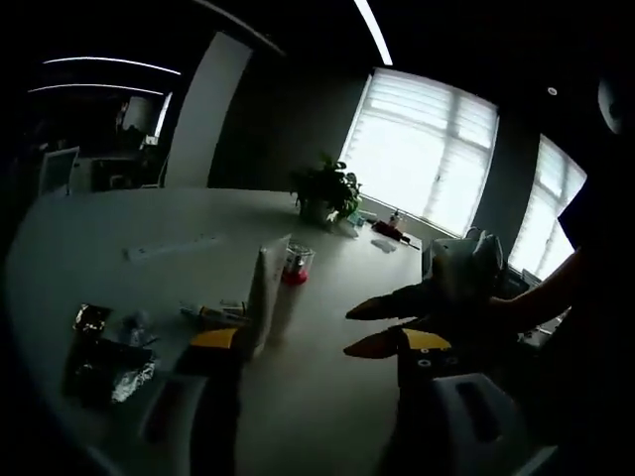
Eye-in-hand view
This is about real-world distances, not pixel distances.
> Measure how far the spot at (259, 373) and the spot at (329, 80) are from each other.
10.3 ft.
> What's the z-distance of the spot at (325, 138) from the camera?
8.1 ft.
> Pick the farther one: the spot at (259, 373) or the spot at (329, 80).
The spot at (329, 80).
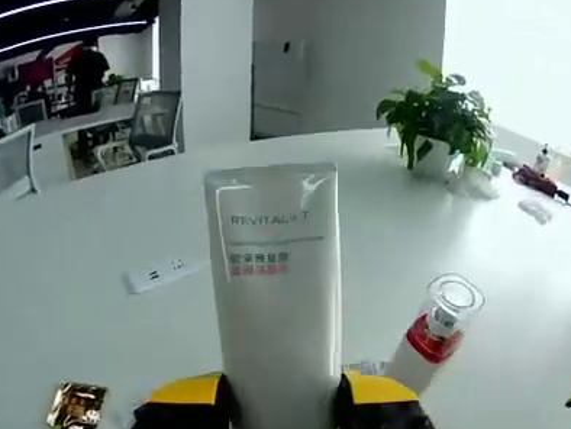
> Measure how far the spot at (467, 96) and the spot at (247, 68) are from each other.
8.1 ft.
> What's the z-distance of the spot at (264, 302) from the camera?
0.3 ft.
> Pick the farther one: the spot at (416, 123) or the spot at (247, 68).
The spot at (247, 68).
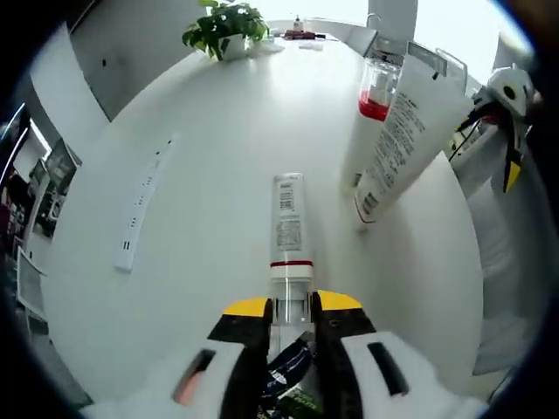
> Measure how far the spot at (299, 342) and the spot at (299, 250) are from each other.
0.4 ft.
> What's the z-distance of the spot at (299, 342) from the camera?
0.5 ft.
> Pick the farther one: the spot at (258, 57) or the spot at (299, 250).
The spot at (258, 57).
